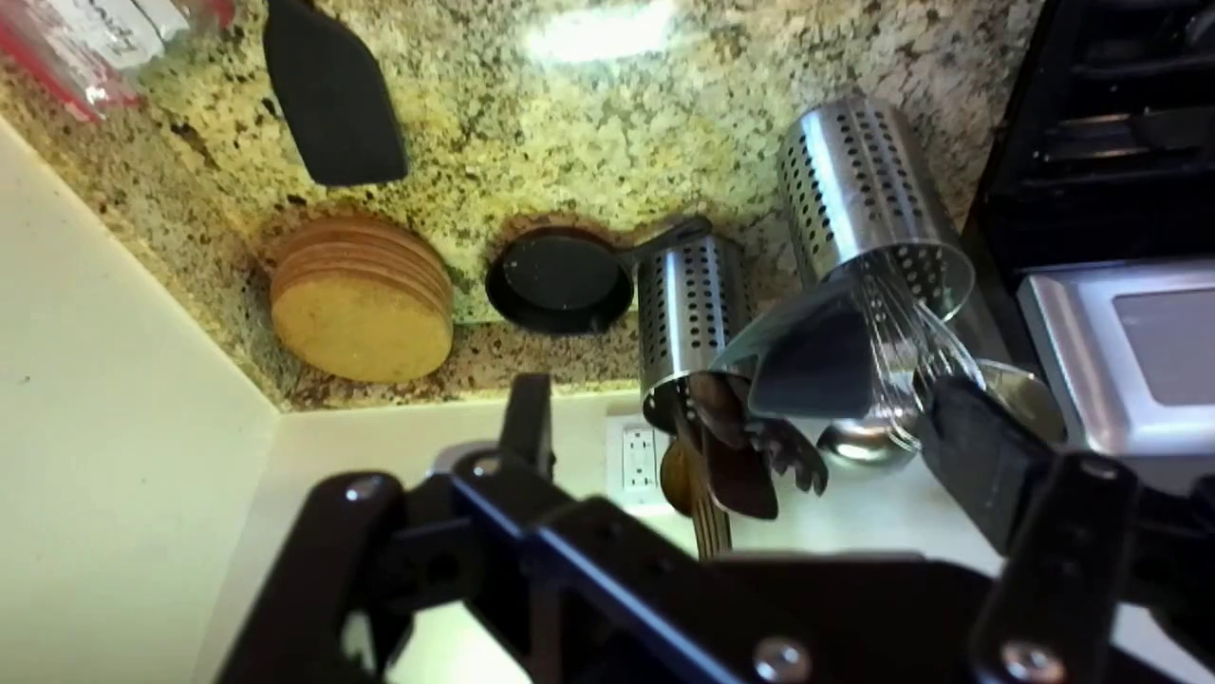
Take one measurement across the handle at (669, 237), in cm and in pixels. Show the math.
Actual span ≈ 9.9 cm
Endpoints: (618, 257), (709, 222)
Span in pixels = √((709 - 618)² + (257 - 222)²) = 97 px
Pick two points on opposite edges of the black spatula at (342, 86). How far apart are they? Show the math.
Actual span ≈ 9.2 cm
Endpoints: (281, 107), (380, 74)
Span in pixels = √((380 - 281)² + (107 - 74)²) = 104 px
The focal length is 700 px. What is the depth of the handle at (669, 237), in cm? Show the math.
Distance = focal length · actual span / span in pixels = 700 · 9.9 / 97 = 71.4 cm
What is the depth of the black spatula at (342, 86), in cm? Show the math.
Distance = focal length · actual span / span in pixels = 700 · 9.2 / 104 = 61.9 cm
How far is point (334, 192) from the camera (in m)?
0.681
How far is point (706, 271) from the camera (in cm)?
68.8
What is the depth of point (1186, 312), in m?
0.552
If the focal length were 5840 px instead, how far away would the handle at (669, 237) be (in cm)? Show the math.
Distance = focal length · actual span / span in pixels = 5840 · 9.9 / 97 = 596.0 cm
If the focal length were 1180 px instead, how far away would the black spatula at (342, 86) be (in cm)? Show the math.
Distance = focal length · actual span / span in pixels = 1180 · 9.2 / 104 = 104.4 cm
